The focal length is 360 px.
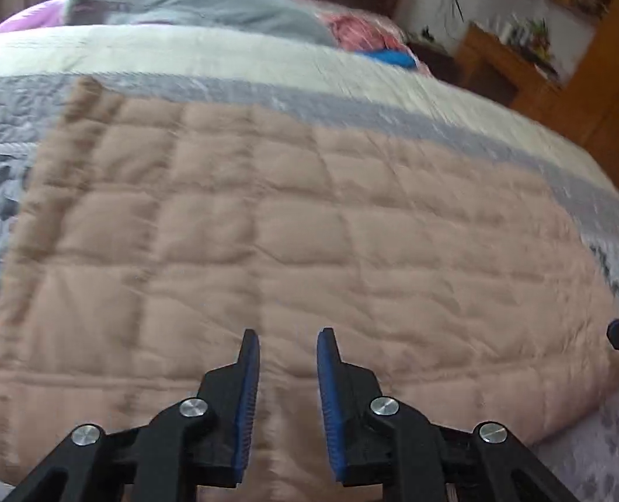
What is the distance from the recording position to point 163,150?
0.240m

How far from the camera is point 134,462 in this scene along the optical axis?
6.2cm

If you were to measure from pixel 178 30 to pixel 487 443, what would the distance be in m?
0.588

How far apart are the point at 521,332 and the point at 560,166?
1.635ft

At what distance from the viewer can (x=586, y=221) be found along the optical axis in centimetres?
43.3

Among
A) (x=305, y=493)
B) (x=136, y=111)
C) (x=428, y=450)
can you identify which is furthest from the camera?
(x=136, y=111)

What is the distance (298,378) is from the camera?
0.164m

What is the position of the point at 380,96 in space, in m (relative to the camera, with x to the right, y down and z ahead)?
(0.098, -0.207, 0.445)

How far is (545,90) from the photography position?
1.669 m

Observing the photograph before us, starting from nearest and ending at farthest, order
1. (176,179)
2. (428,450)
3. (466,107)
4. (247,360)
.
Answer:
(428,450) → (247,360) → (176,179) → (466,107)

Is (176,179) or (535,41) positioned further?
(535,41)

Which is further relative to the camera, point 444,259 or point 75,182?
point 444,259

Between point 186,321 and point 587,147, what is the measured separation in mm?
2086

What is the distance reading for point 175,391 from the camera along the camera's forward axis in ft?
0.465

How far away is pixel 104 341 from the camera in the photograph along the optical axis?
145 mm

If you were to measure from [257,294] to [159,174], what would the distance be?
0.366ft

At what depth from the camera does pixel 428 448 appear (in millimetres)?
65

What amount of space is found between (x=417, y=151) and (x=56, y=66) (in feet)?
1.413

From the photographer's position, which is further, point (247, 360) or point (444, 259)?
point (444, 259)

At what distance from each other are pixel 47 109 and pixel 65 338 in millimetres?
251

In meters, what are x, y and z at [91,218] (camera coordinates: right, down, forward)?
(-0.130, -0.019, 0.186)

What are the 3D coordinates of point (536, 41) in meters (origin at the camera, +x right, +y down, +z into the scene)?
(1.866, -1.666, 2.087)

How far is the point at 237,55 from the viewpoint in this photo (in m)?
0.418
